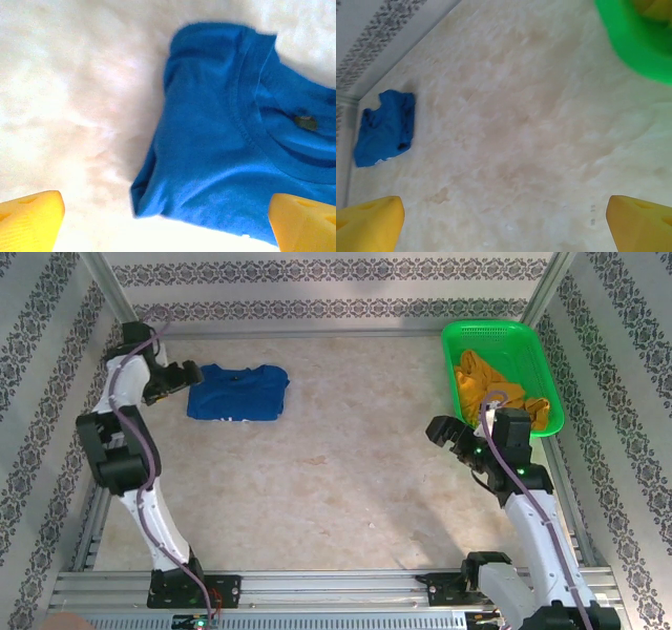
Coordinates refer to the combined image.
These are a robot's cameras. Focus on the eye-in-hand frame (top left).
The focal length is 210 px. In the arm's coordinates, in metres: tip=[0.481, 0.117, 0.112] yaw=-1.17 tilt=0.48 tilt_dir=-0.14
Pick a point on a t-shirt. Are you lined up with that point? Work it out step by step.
T-shirt: at (231, 137)
Going straight down, the gripper lands at: (140, 164)
Error right in the picture ≈ 0.064 m
Error up in the picture ≈ 0.024 m
Picture right, in the arm's axes = (cos(yaw), sin(yaw)) = (cos(-1.17), sin(-1.17)) = (0.390, -0.921)
Picture up, in the arm's axes = (-sin(yaw), cos(yaw)) = (0.921, 0.390)
Move = error right × picture right + error up × picture up = 0.064 × (0.390, -0.921) + 0.024 × (0.921, 0.390) = (0.047, -0.050) m
New position = tip + move = (0.481, 0.117) + (0.047, -0.050) = (0.528, 0.067) m
Distance to move = √(0.047² + (-0.050)²) = 0.069 m
Lined up (within 0.02 m)? 0.069 ≥ 0.02, so no
